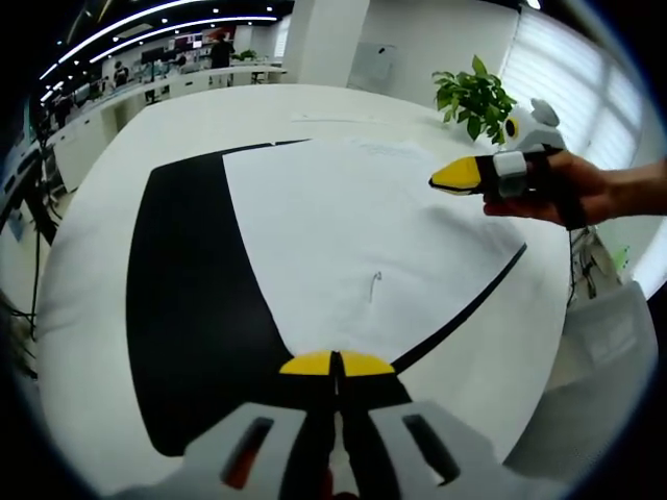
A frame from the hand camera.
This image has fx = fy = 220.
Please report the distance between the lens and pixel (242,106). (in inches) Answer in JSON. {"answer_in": 16.8}
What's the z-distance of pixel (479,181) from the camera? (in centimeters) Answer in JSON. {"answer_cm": 16.5}
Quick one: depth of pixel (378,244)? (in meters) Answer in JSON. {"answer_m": 0.185}
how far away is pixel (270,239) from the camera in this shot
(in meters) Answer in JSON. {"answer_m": 0.170}
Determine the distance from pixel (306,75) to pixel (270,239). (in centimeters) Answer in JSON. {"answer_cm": 284.0}
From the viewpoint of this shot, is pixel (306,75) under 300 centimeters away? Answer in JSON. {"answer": true}
